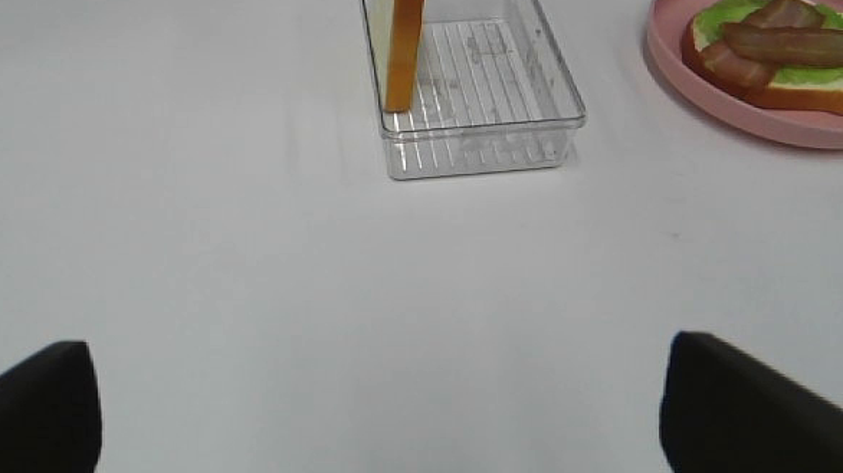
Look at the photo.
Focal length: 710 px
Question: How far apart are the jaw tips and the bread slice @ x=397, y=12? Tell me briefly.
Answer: The straight-line distance between the gripper tips and the bread slice @ x=397, y=12 is 0.376 meters.

